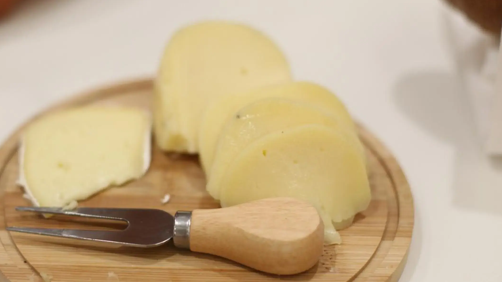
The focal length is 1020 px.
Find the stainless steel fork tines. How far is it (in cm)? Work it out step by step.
Pixel: (129, 235)
Opposite edges: (7, 228), (179, 232)
Span in the image = sqrt((179 - 7)^2 + (232 - 228)^2) = 172 px
Real span: about 7.8 cm
Depth = focal length * real span / span in the image = 1020 * 7.8 / 172 = 46.3 cm
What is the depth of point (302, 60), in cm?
63.3
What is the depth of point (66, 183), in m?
0.49
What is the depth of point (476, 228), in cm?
49.2
